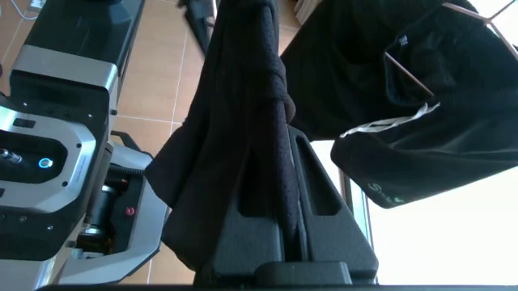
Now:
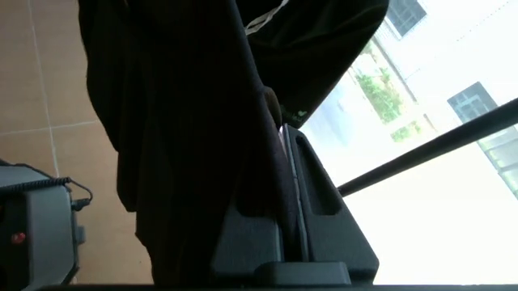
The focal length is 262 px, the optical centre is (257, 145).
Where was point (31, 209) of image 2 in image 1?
[144, 192]
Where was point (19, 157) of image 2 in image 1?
[145, 140]
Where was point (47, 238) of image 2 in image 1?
[147, 219]
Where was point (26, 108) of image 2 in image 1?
[160, 102]
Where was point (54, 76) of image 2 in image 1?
[187, 80]
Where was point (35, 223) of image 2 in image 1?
[143, 204]
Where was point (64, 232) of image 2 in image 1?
[159, 218]
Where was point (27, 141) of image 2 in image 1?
[154, 129]
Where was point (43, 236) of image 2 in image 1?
[145, 216]
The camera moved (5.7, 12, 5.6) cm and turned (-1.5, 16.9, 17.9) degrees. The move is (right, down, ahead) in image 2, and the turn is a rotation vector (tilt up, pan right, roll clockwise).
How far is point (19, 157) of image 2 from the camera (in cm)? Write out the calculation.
Match in image 1: (145, 140)
Lens distortion: small
Corrected for the turn = (145, 140) rotated by (1.5, -16.9, -17.9) degrees = (42, 187)
Disparity in y = 187 - 157 = 30 px
Pixels from centre = 187 - 145 = 42 px
Depth = (focal length * move down - pixels from centre * move ahead) / disparity = (262 * 12 - 42 * 5.6) / 30 = (3144 - 235.2) / 30 = 2908.8 / 30 = 97.0 cm
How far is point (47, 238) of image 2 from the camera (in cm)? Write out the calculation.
Match in image 1: (147, 219)
Lens distortion: small
Corrected for the turn = (147, 219) rotated by (1.5, -16.9, -17.9) degrees = (78, 272)
Disparity in y = 272 - 238 = 34 px
Pixels from centre = 272 - 145 = 127 px
Depth = (focal length * move down - pixels from centre * move ahead) / disparity = (262 * 12 - 127 * 5.6) / 34 = (3144 - 711.2) / 34 = 2432.8 / 34 = 71.6 cm
